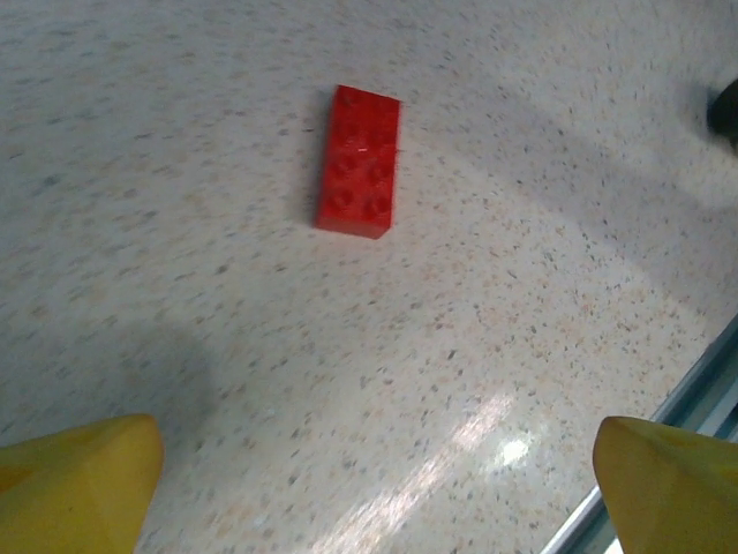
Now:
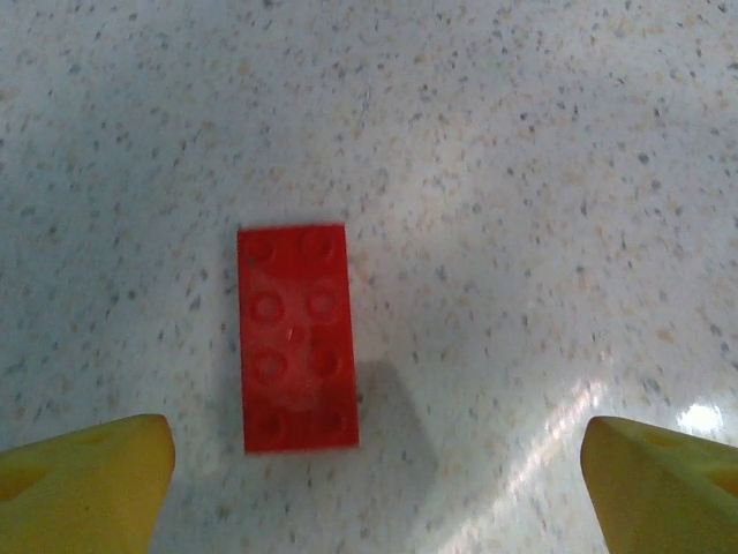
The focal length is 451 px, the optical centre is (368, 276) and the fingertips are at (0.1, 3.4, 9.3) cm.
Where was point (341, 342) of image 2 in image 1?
[389, 165]
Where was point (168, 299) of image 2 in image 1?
[265, 124]
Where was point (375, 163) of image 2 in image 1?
[411, 85]
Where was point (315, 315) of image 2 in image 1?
[377, 144]
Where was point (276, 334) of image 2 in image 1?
[351, 149]
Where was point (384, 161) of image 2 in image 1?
[417, 85]
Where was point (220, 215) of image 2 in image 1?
[309, 83]
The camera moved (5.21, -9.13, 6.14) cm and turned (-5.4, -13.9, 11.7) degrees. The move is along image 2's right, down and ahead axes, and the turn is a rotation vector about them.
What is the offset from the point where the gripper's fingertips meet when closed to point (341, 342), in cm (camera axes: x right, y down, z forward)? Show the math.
Match in image 1: (389, 165)
Lens distortion: small
With the camera's turn undone = (389, 165) rotated by (5.4, 13.9, -11.7) degrees = (474, 100)
Disparity in y = 100 - 342 = -242 px
Pixels from centre = 100 - 276 = -176 px
Depth = (focal length * move down - pixels from centre * move ahead) / disparity = (451 * (-9.13) - (-176) * 6.14) / (-242) = (-4117.63 - (-1080.64)) / (-242) = -3036.99 / (-242) = 12.5 cm
Right of the camera = (x - centre x) * depth / focal length = (341 - 368) * 12.5 / 451 = -0.7 cm
Down from the camera = (y - centre y) * depth / focal length = (342 - 276) * 12.5 / 451 = 1.8 cm
From the fingertips = (right, down, depth) - fingertips = (-0.7, 1.8, 12.5) - (0.1, 3.4, 9.3) = (-0.8, -1.6, 3.2) cm
Between the fingers? no
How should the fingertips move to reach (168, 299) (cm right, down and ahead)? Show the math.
Match in image 1: (265, 124)
Lens distortion: small
With the camera's turn undone = (265, 124) rotated by (5.4, 13.9, -11.7) degrees = (341, 95)
Disparity in y = 95 - 299 = -204 px
Pixels from centre = 95 - 276 = -181 px
Depth = (focal length * move down - pixels from centre * move ahead) / disparity = (451 * (-9.13) - (-181) * 6.14) / (-204) = (-4117.63 - (-1111.34)) / (-204) = -3006.29 / (-204) = 14.7 cm
Right of the camera = (x - centre x) * depth / focal length = (168 - 368) * 14.7 / 451 = -6.5 cm
Down from the camera = (y - centre y) * depth / focal length = (299 - 276) * 14.7 / 451 = 0.7 cm
From the fingertips = (right, down, depth) - fingertips = (-6.5, 0.7, 14.7) - (0.1, 3.4, 9.3) = (-6.6, -2.7, 5.4) cm
Between the fingers? no
